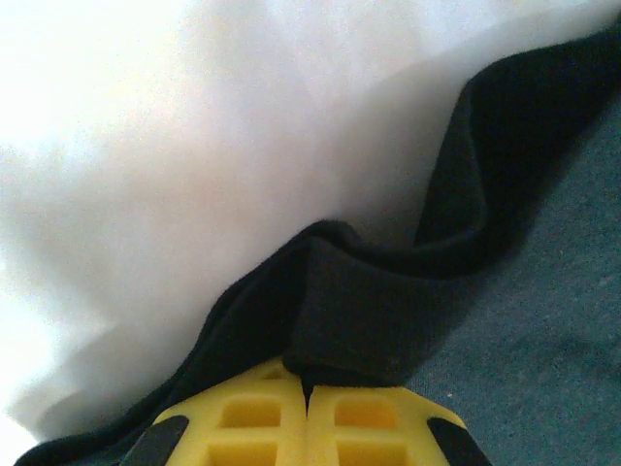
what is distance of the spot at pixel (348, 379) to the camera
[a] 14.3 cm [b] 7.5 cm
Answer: b
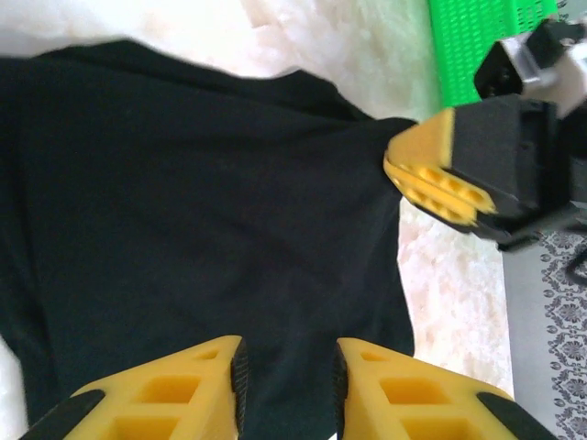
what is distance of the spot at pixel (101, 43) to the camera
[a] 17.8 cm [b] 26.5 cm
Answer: a
